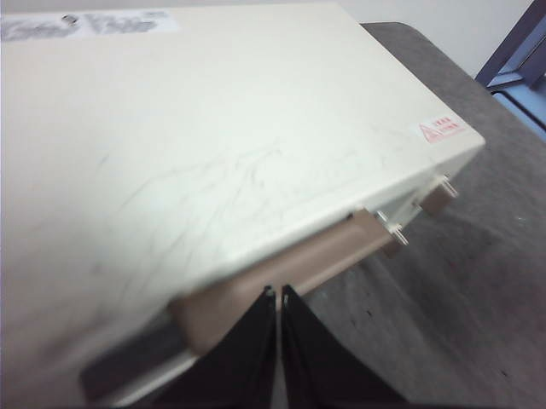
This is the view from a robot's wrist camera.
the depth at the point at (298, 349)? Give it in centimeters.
Looks like 8.4 centimeters.
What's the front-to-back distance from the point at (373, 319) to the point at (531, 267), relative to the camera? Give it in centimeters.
by 13.1 centimeters
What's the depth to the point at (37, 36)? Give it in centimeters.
I'd estimate 23.5 centimeters.
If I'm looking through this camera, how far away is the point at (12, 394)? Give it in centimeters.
Depth: 15.0 centimeters.
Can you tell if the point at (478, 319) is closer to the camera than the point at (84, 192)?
No.
